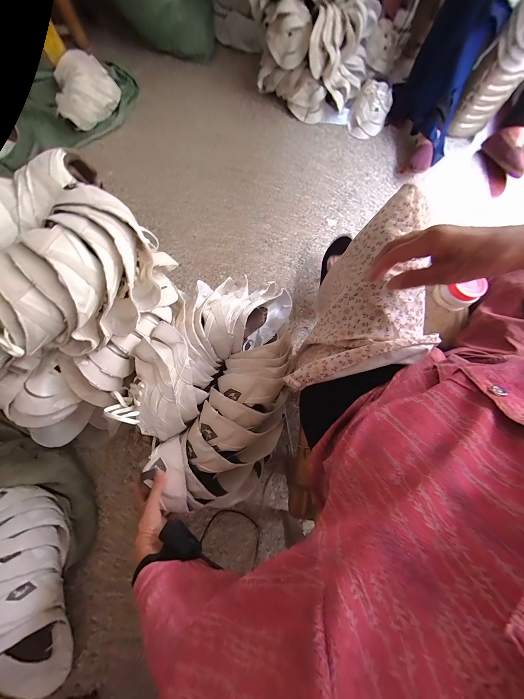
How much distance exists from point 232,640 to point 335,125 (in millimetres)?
1606

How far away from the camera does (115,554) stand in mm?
670

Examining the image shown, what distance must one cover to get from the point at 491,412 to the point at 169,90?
1.81 metres

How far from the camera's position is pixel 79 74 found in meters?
1.00

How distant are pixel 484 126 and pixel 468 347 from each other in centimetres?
132.5

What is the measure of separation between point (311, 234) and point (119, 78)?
1.21 meters

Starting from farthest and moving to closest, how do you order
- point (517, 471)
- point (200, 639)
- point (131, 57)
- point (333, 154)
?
point (131, 57), point (333, 154), point (200, 639), point (517, 471)

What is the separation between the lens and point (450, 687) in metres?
0.10

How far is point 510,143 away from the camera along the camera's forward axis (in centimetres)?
105.0

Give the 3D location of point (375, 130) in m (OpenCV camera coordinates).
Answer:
(0.511, -0.981, 1.107)

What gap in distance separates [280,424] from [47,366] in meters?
0.50

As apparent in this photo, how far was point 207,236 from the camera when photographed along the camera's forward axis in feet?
3.15

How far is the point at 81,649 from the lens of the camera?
611mm

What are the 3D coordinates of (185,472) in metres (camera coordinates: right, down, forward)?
(-0.149, 0.238, 0.477)

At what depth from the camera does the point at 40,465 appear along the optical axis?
2.173 feet

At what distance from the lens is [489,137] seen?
111.8 cm

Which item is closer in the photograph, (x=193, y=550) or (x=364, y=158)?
(x=193, y=550)

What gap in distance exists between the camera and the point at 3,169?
1029 millimetres

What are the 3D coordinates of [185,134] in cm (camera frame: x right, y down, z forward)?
(-35.3, -98.4, 113.2)

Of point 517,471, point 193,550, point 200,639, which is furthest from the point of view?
point 193,550

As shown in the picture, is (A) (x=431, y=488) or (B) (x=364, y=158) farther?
(B) (x=364, y=158)

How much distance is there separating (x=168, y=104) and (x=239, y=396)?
1.51 m
